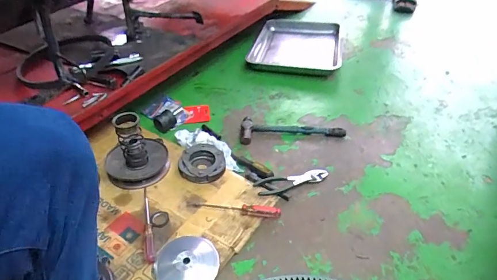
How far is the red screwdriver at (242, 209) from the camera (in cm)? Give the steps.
Edge pixels: (192, 204), (280, 215)
Real span across the line of sight ≈ 20.1 cm
Apparent span = √((280 − 192)² + (215 − 204)²) = 89 px
Focal length ≈ 350 px
Depth = focal length × real span ÷ apparent span = 350 × 20.1 ÷ 89 = 79.0 cm
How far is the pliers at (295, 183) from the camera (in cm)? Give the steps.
Edge pixels: (254, 185), (328, 172)
Real span across the line of sight ≈ 18.7 cm
Apparent span = √((328 − 254)² + (185 − 172)²) = 75 px
Depth = focal length × real span ÷ apparent span = 350 × 18.7 ÷ 75 = 87.3 cm
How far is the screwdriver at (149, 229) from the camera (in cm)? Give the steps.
Edge pixels: (145, 187), (150, 263)
Real span across the line of sight ≈ 16.5 cm
Apparent span = √((150 − 145)² + (263 − 187)²) = 76 px
Depth = focal length × real span ÷ apparent span = 350 × 16.5 ÷ 76 = 76.0 cm
